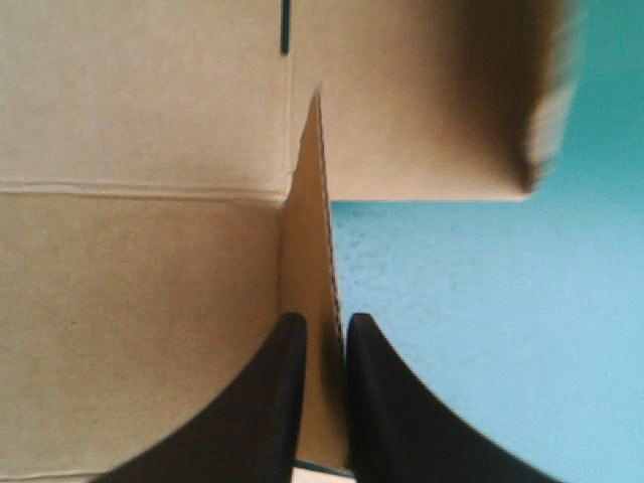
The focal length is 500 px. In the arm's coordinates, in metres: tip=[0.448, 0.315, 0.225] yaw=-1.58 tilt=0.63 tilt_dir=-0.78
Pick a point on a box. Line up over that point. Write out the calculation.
Box: pixel (141, 281)
Spot straight below the gripper: (201, 302)
Gap right in the image ≈ -0.027 m
Gap up in the image ≈ 0.011 m
Image right, in the arm's axes = (cos(yaw), sin(yaw)) = (cos(-1.58), sin(-1.58)) = (-0.009, -1.000)
Image up, in the arm's axes = (-sin(yaw), cos(yaw)) = (1.000, -0.009)
Move = gap right × image right + gap up × image up = -0.027 × (-0.009, -1.000) + 0.011 × (1.000, -0.009) = (0.011, 0.027) m
New position = tip + move = (0.448, 0.315) + (0.011, 0.027) = (0.459, 0.342) m
Length of the move = √(0.011² + 0.027²) = 0.029 m
Lined up already (within 0.02 m)? 0.029 ≥ 0.02, so no
